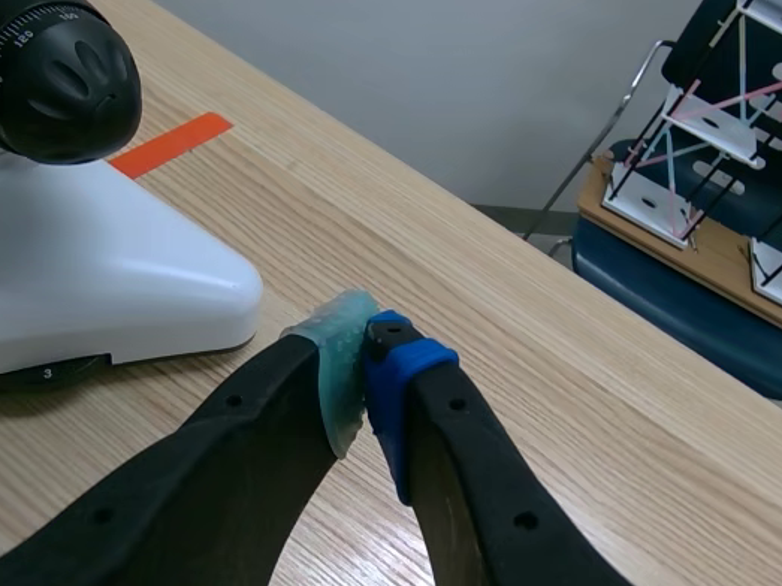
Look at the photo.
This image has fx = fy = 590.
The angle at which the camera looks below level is 47°.
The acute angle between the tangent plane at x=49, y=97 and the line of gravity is 30°.
